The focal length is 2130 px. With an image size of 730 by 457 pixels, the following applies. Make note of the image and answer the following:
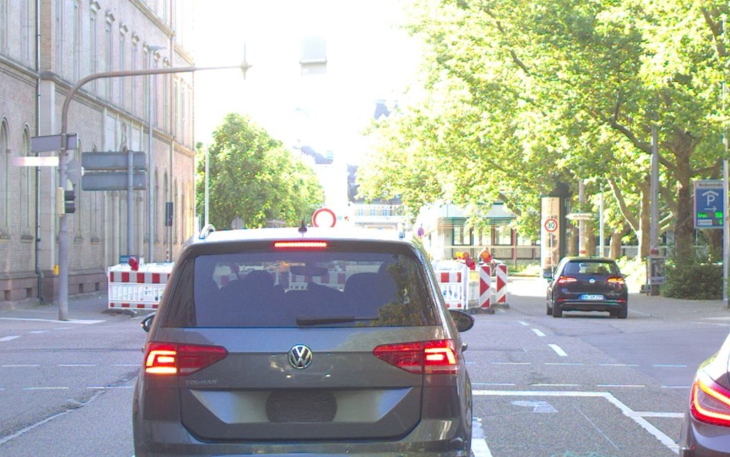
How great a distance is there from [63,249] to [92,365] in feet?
94.6

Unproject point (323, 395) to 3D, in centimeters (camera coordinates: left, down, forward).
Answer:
(20, 82, 1051)

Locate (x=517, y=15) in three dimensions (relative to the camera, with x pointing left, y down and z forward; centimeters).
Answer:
(-500, -690, 6956)

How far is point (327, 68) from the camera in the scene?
1841 inches

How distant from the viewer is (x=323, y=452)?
10500mm

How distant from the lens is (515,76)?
2836 inches

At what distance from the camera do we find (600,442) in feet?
55.1

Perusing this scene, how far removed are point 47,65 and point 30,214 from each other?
3.92m

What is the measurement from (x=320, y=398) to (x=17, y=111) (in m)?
40.5

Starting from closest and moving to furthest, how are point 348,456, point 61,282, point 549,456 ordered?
1. point 348,456
2. point 549,456
3. point 61,282

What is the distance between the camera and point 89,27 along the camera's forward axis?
59.5 m

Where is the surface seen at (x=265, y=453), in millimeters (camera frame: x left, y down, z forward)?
(490, 1099, 10470)

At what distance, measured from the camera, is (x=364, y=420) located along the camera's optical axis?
34.8ft

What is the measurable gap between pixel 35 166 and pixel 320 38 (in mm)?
9387

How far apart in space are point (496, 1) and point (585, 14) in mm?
6547

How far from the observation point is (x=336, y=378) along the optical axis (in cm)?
1054

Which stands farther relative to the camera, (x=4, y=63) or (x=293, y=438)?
(x=4, y=63)

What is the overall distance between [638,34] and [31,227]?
2118 centimetres

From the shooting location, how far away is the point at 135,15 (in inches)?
2723

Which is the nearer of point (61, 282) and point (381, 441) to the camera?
point (381, 441)

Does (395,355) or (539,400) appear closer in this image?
(395,355)

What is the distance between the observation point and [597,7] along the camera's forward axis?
66624mm

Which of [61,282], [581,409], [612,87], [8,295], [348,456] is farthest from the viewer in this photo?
[612,87]
